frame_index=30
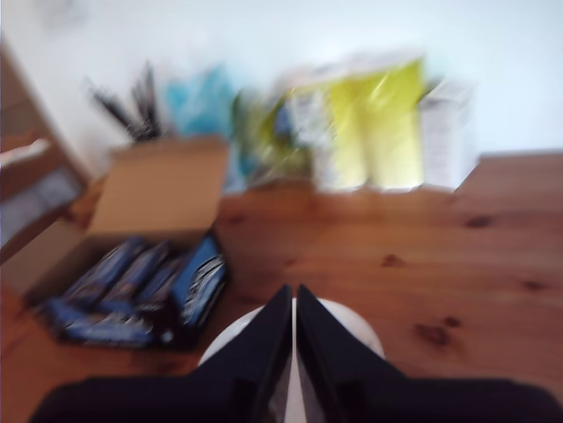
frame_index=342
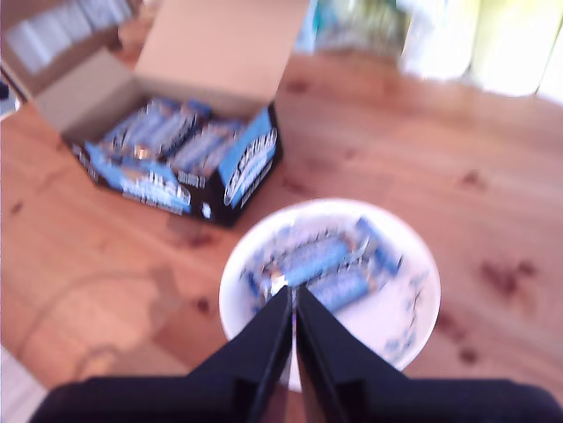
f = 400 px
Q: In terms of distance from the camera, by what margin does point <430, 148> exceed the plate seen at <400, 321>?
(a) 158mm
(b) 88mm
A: a
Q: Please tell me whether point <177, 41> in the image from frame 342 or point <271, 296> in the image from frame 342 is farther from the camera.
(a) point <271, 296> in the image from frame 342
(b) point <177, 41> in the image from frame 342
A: b
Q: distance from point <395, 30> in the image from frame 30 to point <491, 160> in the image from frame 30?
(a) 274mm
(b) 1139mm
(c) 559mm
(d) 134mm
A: a
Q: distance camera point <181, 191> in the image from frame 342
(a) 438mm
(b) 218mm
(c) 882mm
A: a
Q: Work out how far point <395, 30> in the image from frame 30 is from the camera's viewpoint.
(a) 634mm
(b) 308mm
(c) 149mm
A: a
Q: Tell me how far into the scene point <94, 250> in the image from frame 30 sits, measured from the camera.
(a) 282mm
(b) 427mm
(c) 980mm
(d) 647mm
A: d
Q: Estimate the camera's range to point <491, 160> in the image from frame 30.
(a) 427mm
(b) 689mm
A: b
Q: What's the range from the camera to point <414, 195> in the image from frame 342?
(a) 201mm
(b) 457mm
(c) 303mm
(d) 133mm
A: b
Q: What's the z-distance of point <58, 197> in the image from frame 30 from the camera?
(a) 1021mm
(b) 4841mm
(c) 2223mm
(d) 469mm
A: a
